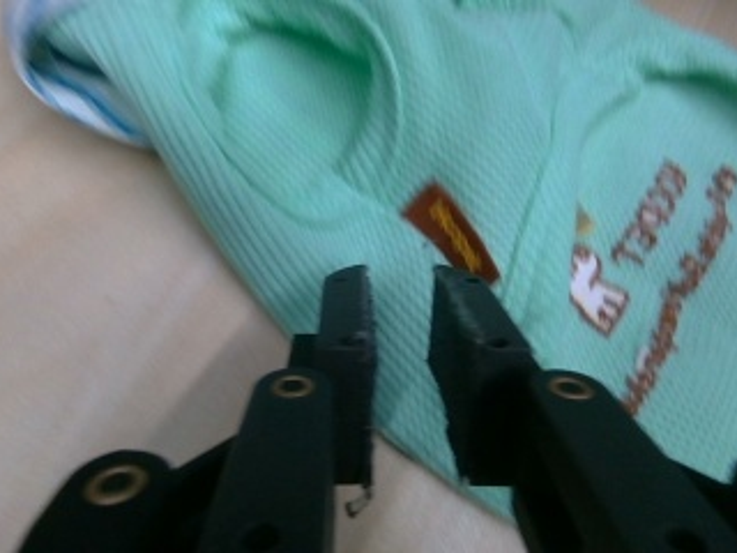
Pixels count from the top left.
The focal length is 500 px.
Q: Which one is more distant from the lens: the orange label @ (452, 231) or the green cloth @ (560, 139)?
A: the green cloth
Q: how far apart the green cloth @ (560, 139) and the orange label @ (452, 231)
Use centimeters.
A: 5.3 cm
Q: how far away is the surface at (86, 217) from the camera in this shot
Use centimeters.
A: 12.5 cm
Q: Where along the depth axis is the surface at (365, 498), counting from the camera in centimeters?
A: 11.5 cm
Q: From the surface at (365, 498), how far is the surface at (544, 127) in centimeters?
A: 10.7 cm
Q: Do you think the surface at (544, 127) or the surface at (712, 130) is closer to the camera?
A: the surface at (544, 127)
Q: Let me know the depth of the surface at (1, 429). Use centimeters.
A: 10.6 cm
Q: Which of the surface at (703, 461) and the surface at (517, 79) is the camera farther from?
A: the surface at (517, 79)
